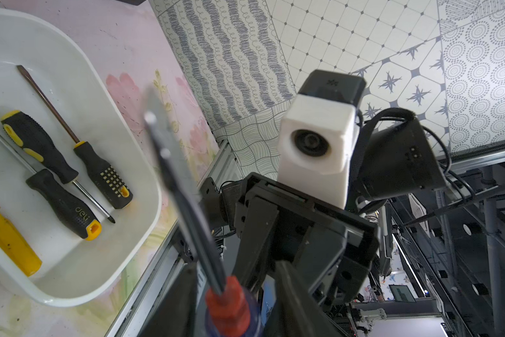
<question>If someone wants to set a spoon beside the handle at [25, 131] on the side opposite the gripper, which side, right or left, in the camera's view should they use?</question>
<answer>Left</answer>
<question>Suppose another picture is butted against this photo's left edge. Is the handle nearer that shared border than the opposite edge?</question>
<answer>Yes</answer>
